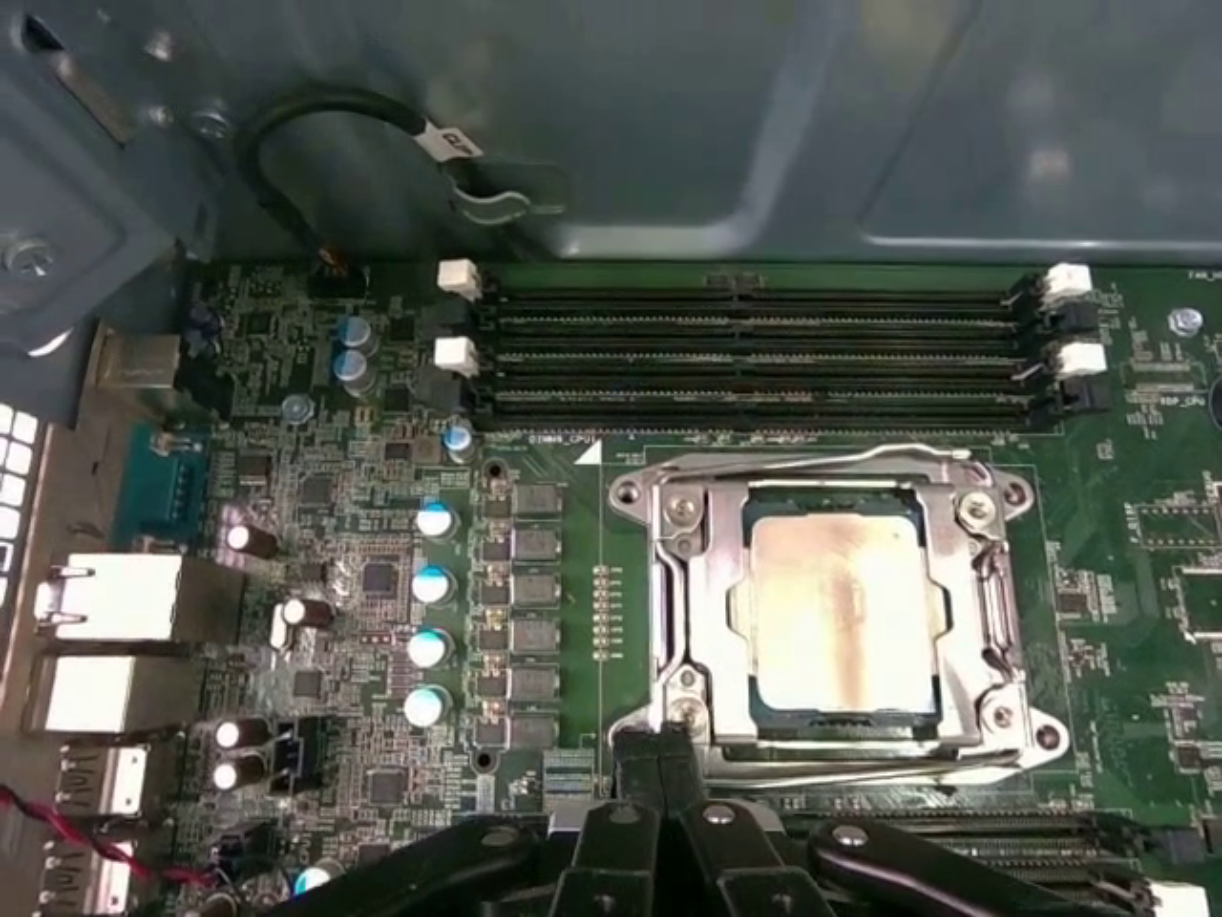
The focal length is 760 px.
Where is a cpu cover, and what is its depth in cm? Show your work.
Position in the image: (699, 574)
Edge pixels: (834, 456), (841, 781)
Apparent size = √((841 - 834)² + (781 - 456)²) = 325 px
Physical size ≈ 7.3 cm
Depth = focal length × physical size / apparent size = 760 × 7.3 / 325 = 17.1 cm
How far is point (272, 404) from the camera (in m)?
0.19
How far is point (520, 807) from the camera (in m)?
0.16
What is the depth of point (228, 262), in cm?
19.7
